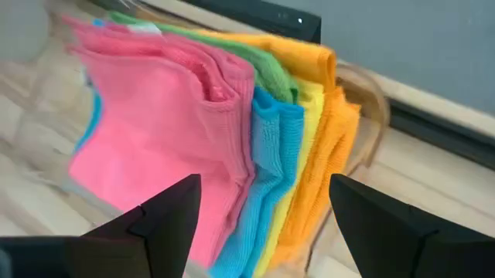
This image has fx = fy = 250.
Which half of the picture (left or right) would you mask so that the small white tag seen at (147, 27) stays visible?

right

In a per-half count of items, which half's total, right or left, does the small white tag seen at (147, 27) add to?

left

